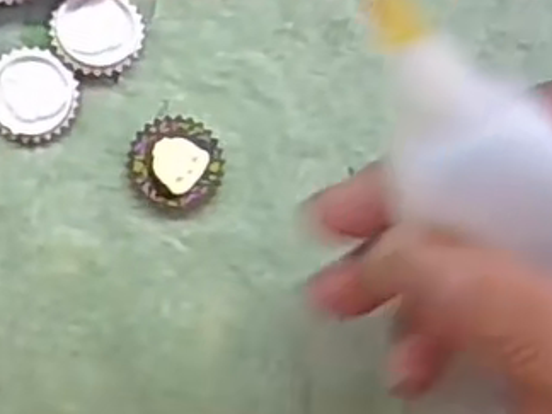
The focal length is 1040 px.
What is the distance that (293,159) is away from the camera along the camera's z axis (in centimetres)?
32.1

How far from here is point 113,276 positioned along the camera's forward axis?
308 millimetres

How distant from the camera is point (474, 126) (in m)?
0.219

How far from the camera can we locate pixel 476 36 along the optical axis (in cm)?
33.8

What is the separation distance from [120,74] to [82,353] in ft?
0.277

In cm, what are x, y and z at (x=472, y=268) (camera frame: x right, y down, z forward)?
(4.3, 1.3, 22.9)

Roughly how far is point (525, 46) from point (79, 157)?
147 mm

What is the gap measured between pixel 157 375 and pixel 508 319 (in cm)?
11.9

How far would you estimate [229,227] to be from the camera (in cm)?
31.6

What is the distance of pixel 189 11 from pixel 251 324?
0.099m

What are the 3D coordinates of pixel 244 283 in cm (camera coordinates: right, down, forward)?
(-1.0, 2.3, 31.4)

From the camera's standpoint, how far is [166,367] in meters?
0.307

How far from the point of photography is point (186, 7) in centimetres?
32.3

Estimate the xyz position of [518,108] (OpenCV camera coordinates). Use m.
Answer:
(0.051, -0.021, 0.223)

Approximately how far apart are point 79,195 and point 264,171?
0.057 metres

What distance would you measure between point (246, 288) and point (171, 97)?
2.47 inches

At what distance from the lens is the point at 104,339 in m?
0.306

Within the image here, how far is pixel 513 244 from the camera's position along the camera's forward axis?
22.8cm
